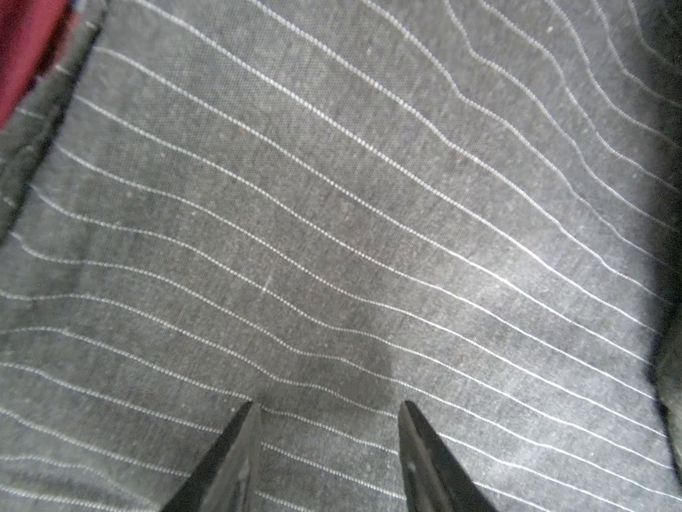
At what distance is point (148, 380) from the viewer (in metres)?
0.09

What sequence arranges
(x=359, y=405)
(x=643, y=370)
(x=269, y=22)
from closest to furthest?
1. (x=269, y=22)
2. (x=359, y=405)
3. (x=643, y=370)

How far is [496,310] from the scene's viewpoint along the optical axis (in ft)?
0.35

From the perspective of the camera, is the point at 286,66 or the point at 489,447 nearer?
the point at 286,66

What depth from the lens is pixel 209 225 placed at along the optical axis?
0.08 m

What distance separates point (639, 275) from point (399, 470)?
11.6 cm

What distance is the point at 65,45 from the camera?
0.232 ft

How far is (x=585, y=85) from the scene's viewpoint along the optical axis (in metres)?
0.10

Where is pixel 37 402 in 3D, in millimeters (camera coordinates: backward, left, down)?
(-80, 89, 40)

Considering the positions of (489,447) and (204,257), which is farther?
(489,447)

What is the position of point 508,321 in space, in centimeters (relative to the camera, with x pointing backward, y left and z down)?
(-10.8, -6.1, 2.2)

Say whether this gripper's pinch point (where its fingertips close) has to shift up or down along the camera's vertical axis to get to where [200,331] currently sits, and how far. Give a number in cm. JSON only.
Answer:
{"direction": "up", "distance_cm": 2.9}

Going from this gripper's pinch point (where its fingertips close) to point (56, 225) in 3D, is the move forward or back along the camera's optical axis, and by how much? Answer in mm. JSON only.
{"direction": "back", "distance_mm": 19}

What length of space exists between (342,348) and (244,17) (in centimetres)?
9.7

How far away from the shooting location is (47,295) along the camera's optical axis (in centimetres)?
7.7

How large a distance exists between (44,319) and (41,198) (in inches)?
1.25

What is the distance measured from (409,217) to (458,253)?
0.02m

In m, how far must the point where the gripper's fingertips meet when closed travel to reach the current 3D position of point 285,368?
0.02

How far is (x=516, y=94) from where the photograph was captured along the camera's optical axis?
0.10 meters

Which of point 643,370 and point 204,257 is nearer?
point 204,257

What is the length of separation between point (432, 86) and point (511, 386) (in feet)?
0.34

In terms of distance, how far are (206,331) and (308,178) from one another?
0.179 feet

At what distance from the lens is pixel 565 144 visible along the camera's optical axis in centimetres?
10.1

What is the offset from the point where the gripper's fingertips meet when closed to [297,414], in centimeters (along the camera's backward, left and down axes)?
(-0.3, 1.0, 0.0)

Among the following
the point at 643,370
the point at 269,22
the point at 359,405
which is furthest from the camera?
the point at 643,370

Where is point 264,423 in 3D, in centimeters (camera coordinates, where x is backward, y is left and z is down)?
(-9.5, 2.6, 5.2)

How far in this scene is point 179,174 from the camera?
0.08 meters
